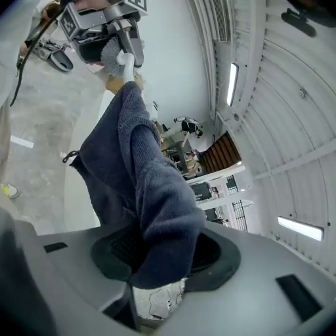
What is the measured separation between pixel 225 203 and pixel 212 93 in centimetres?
359.9

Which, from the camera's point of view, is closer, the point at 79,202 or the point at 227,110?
the point at 79,202

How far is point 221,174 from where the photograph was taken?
11.168ft

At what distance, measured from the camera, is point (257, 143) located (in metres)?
1.759

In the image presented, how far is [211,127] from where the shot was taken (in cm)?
457.0

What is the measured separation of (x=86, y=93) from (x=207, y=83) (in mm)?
3503

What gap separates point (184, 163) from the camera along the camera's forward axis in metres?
3.049

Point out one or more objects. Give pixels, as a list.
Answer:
- handle [128, 66]
- cloth [147, 197]

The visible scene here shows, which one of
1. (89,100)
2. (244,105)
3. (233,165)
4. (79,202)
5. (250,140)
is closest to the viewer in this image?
(79,202)

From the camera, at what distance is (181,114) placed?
3.825 metres

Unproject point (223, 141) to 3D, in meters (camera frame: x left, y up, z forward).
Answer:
(-2.233, 1.060, 3.591)

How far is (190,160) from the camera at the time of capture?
3.172m

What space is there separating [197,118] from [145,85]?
2.757 metres

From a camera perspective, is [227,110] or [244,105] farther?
[227,110]

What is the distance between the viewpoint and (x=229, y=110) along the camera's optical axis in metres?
2.691

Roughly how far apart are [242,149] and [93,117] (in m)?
3.464

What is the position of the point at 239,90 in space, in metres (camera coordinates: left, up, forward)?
(-1.758, 1.918, 1.766)

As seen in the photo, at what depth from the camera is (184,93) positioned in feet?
9.850
